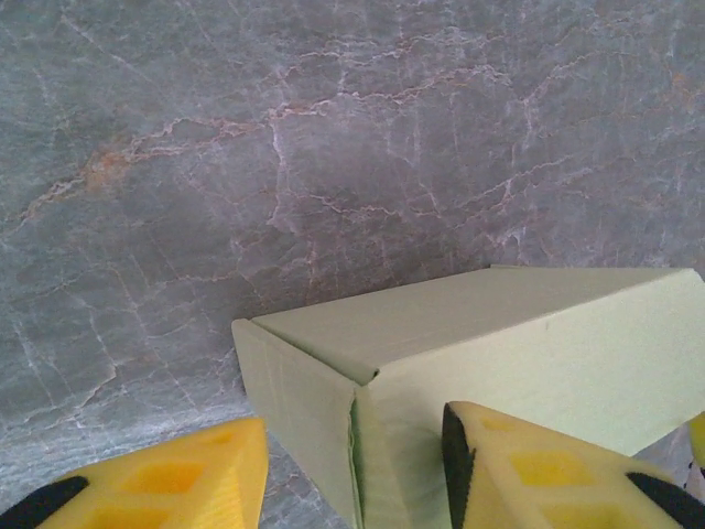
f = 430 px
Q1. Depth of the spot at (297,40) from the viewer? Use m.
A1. 0.168m, roughly.

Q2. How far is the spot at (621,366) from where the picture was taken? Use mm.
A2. 135mm from the camera.

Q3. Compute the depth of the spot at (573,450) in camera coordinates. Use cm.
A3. Close to 7.0cm.

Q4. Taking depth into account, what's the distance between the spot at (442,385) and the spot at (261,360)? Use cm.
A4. My estimate is 7.4cm.

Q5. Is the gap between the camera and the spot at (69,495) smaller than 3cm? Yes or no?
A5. No

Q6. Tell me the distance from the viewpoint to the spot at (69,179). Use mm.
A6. That's 141mm.

